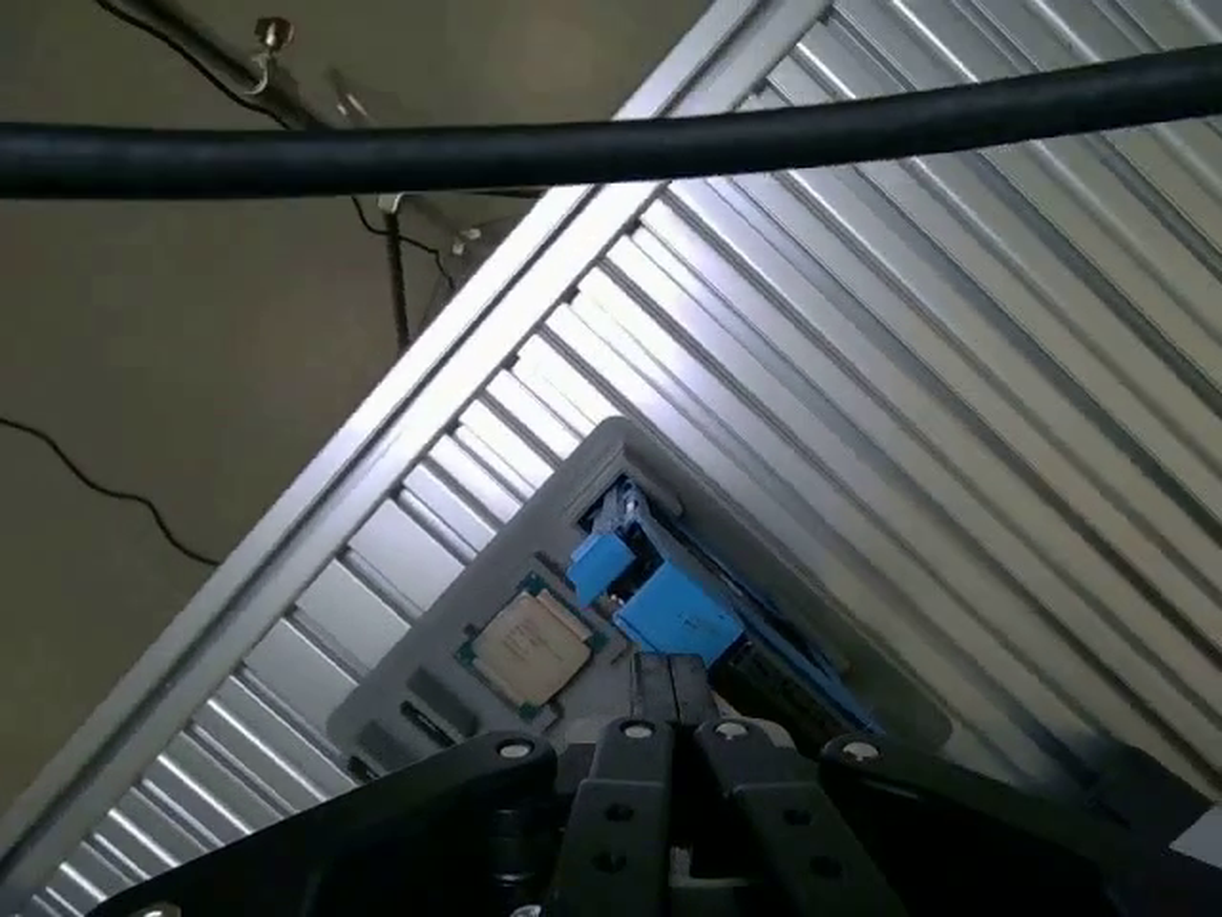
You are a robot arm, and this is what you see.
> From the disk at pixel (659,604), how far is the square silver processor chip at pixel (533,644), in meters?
0.159
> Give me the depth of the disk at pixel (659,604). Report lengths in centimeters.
18.1
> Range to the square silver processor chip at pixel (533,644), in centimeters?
32.8
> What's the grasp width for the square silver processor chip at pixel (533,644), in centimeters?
4.8
